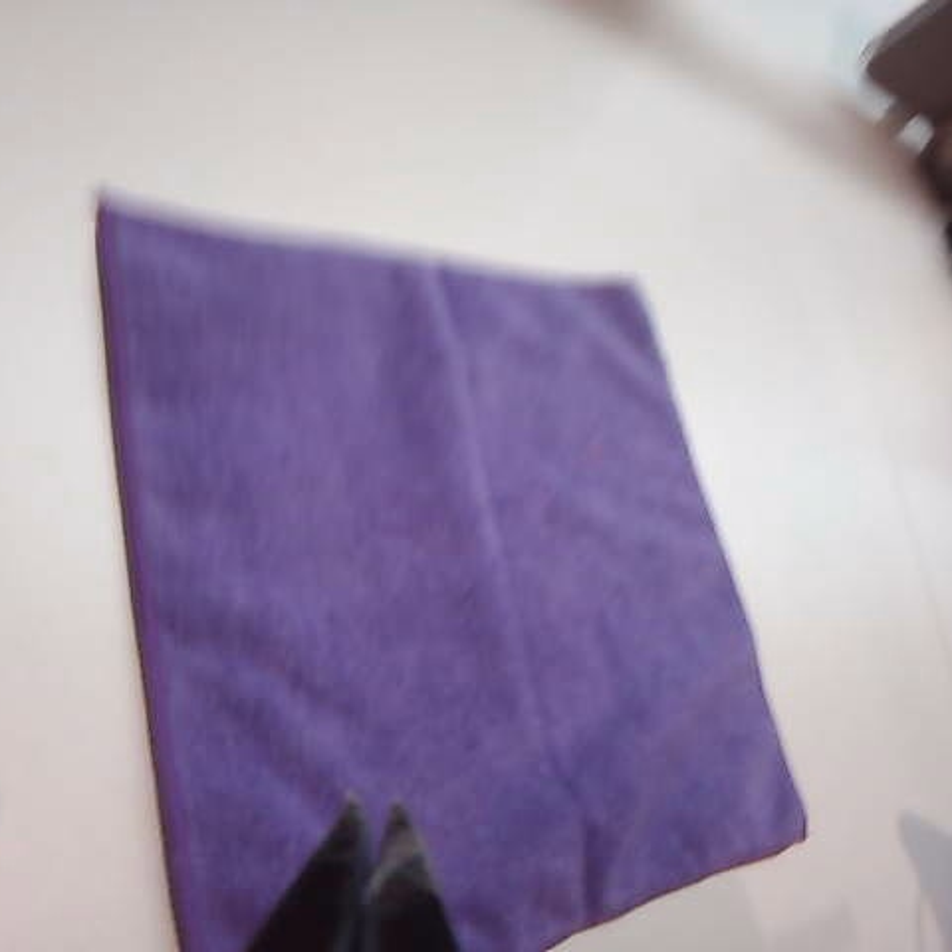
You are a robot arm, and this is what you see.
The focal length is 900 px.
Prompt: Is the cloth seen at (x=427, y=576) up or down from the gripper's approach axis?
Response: The gripper should go down.

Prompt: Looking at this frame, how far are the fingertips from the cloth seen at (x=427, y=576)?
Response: That's about 24.9 centimeters.

